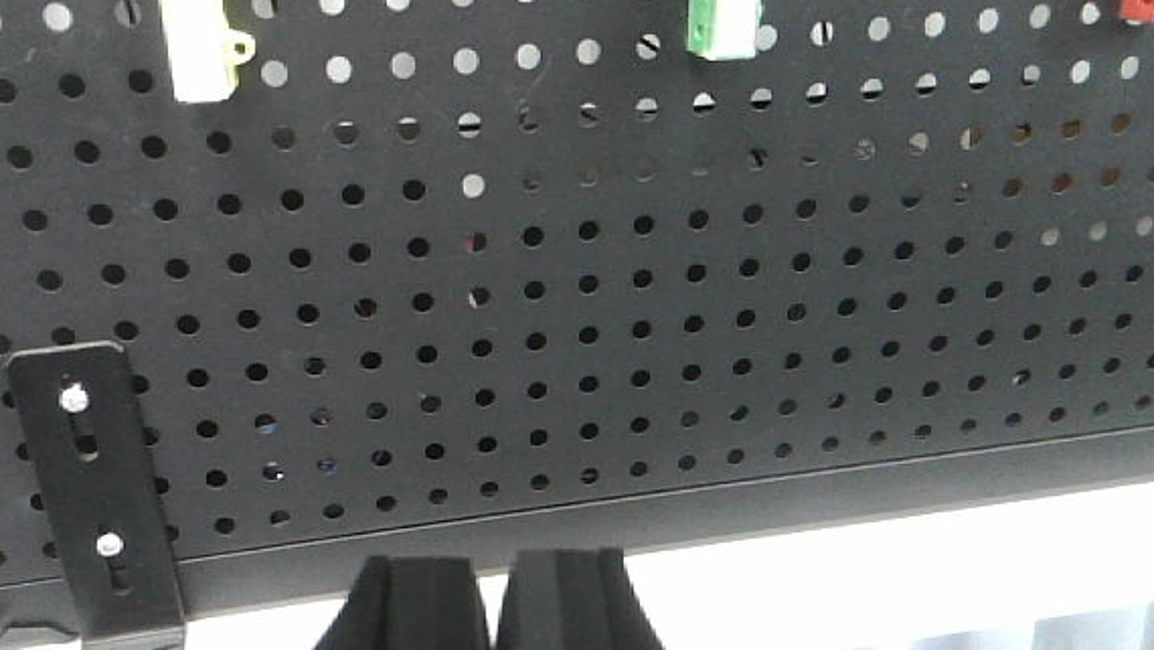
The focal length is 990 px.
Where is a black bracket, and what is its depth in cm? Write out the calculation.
Pixel: (100, 503)
Edges: (70, 589), (178, 569)
Span in the image = sqrt((178 - 70)^2 + (589 - 569)^2) = 110 px
True span ≈ 3.0 cm
Distance = focal length * true span / span in the image = 990 * 3.0 / 110 = 27.0 cm
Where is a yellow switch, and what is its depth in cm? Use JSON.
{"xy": [201, 17], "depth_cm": 22.5}
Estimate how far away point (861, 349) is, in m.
0.303
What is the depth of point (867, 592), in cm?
31.8
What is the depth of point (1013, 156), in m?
0.286
